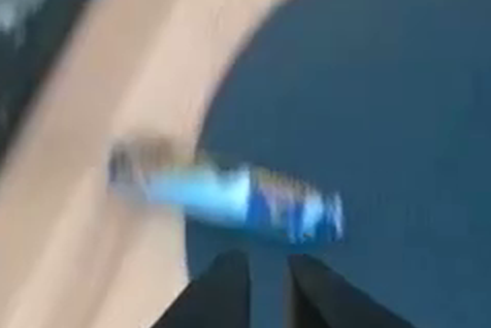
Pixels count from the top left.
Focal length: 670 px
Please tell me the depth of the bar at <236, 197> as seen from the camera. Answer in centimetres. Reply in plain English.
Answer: The z-distance from the camera to the bar at <236, 197> is 35.2 cm.
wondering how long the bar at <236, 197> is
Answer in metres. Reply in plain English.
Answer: At full length, the bar at <236, 197> measures close to 0.134 m.
